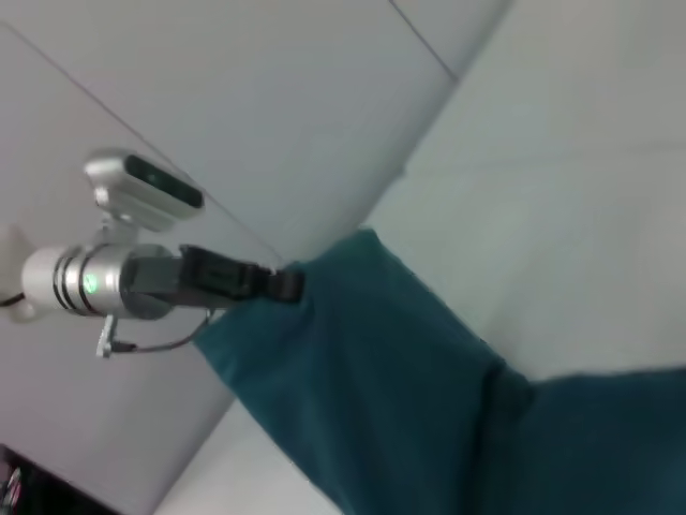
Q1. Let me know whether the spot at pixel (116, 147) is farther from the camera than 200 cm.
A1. no

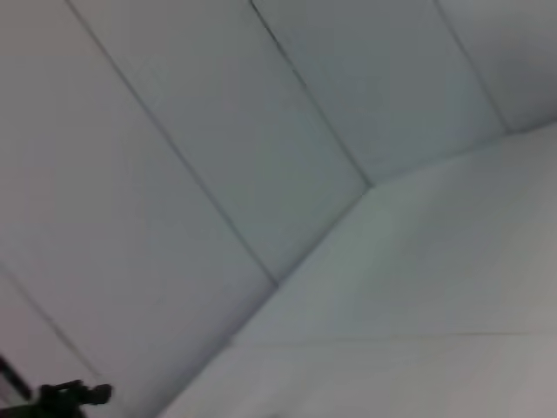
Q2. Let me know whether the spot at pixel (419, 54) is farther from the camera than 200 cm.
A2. no

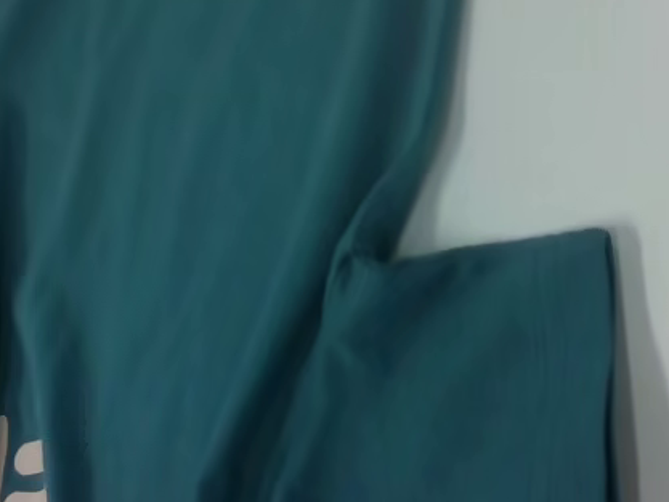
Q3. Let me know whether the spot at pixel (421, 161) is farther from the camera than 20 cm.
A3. yes

